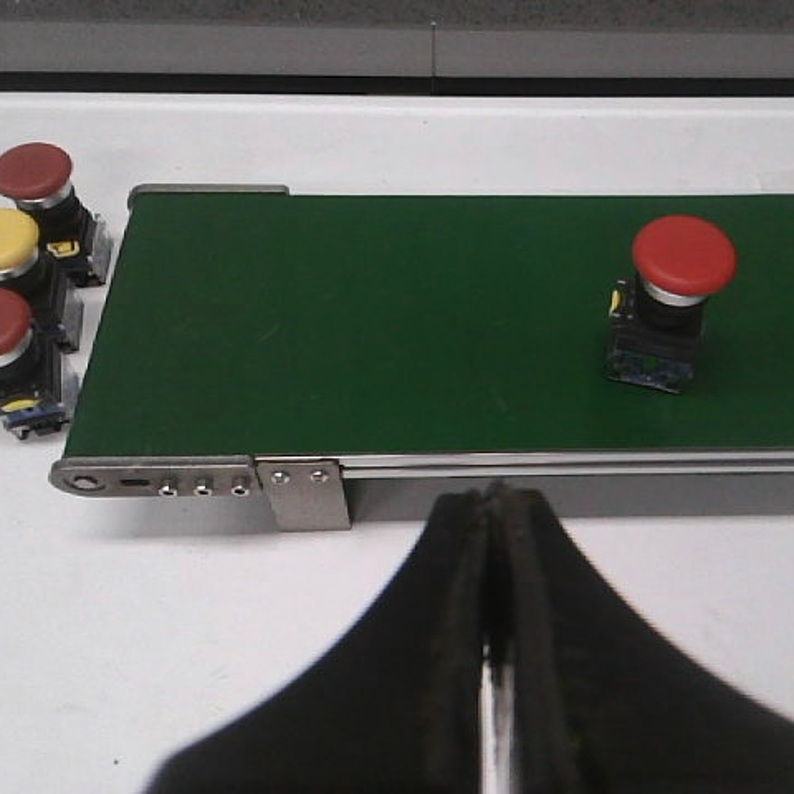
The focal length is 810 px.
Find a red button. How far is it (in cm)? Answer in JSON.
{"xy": [683, 255], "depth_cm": 31.0}
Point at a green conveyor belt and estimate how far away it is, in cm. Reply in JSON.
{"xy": [275, 323], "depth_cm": 36.6}
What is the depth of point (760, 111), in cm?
56.5
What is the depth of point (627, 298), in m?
0.34
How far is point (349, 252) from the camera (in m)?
0.39
